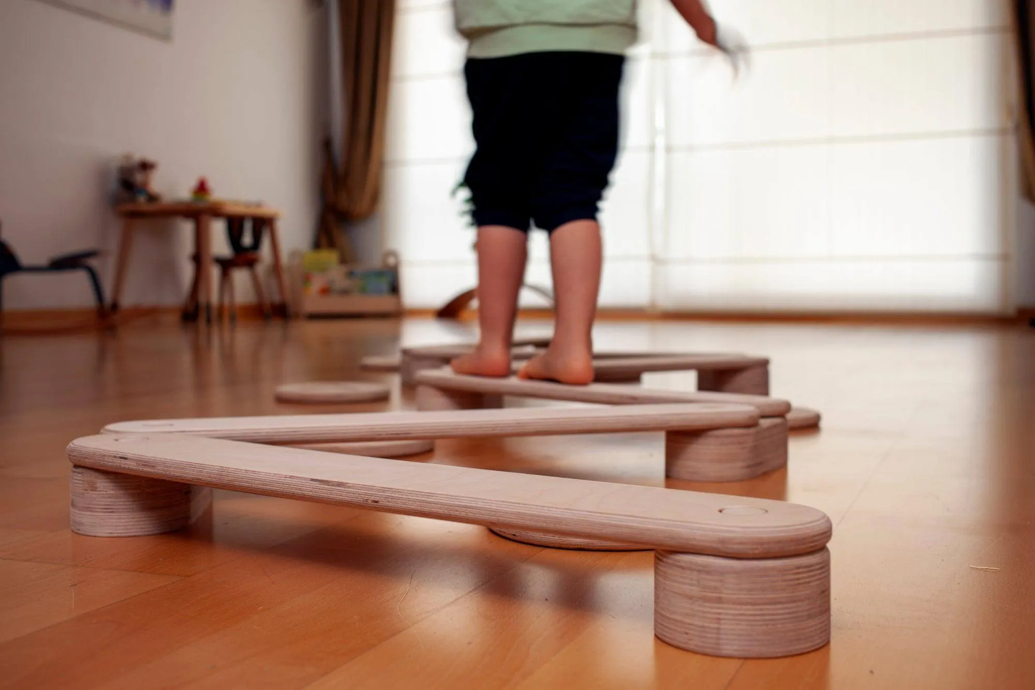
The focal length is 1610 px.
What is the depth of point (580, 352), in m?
1.986
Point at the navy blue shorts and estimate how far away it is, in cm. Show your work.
Location: (542, 137)
Edge pixels: (515, 226), (567, 52)
Apparent span = √((567 − 515)² + (226 − 52)²) = 182 px
Physical span ≈ 24.0 cm
Distance = focal length × physical span / apparent span = 1610 × 24.0 / 182 = 212.3 cm
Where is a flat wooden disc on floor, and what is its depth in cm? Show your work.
Location: (564, 542)
Edge pixels: (489, 529), (647, 550)
Apparent span = √((647 − 489)² + (550 − 529)²) = 159 px
Physical span ≈ 13.5 cm
Distance = focal length × physical span / apparent span = 1610 × 13.5 / 159 = 136.7 cm
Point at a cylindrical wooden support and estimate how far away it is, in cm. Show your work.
Location: (741, 604)
Edge pixels: (654, 600), (828, 606)
Apparent span = √((828 − 654)² + (606 − 600)²) = 174 px
Physical span ≈ 12.3 cm
Distance = focal length × physical span / apparent span = 1610 × 12.3 / 174 = 113.8 cm
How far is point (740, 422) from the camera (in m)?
1.646
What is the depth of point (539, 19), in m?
2.065
